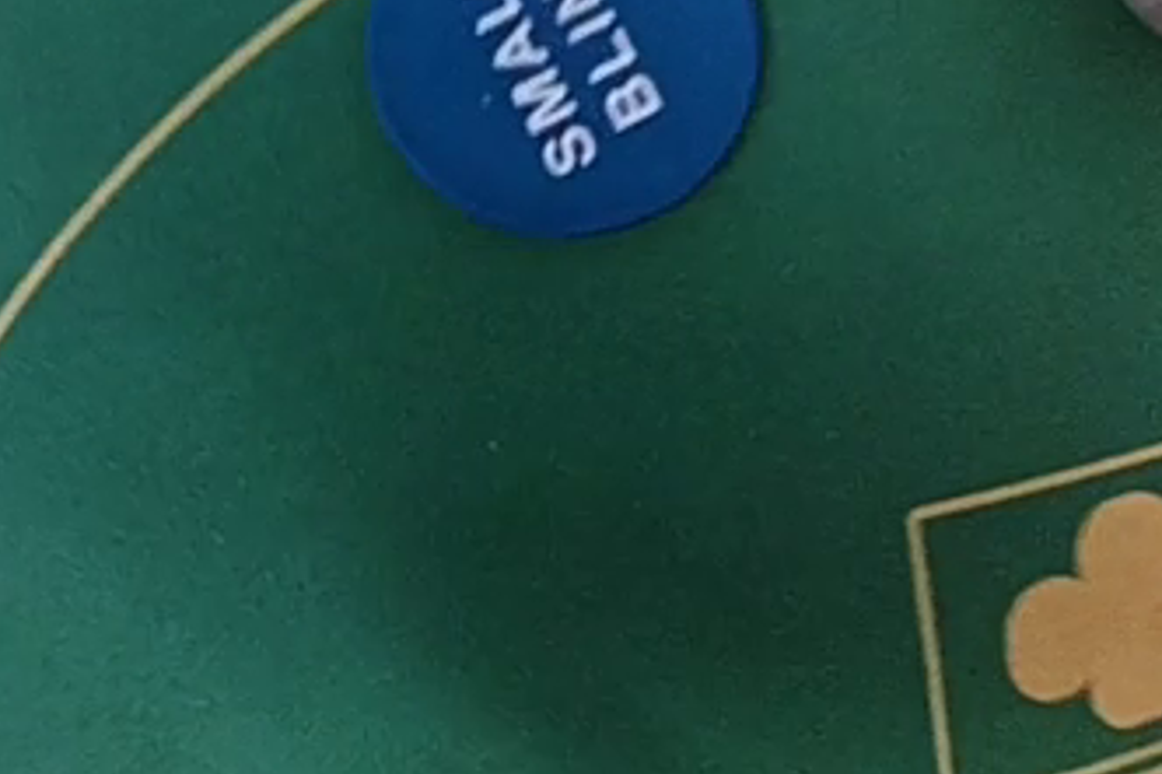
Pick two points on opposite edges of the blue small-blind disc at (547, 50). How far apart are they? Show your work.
Physical size ≈ 4.9 cm
Opposite edges: (369, 50), (761, 50)
Size in the image = 761 − 369 = 392 px
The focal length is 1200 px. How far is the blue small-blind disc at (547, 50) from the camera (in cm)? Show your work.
Depth = focal length × physical size ÷ size in the image = 1200 × 4.9 ÷ 392 = 15.0 cm
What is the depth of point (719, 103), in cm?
14.3
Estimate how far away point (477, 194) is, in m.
0.145
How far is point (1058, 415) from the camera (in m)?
0.140
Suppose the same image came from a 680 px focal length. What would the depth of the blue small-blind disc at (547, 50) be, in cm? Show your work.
Depth = focal length × physical size ÷ size in the image = 680 × 4.9 ÷ 392 = 8.5 cm
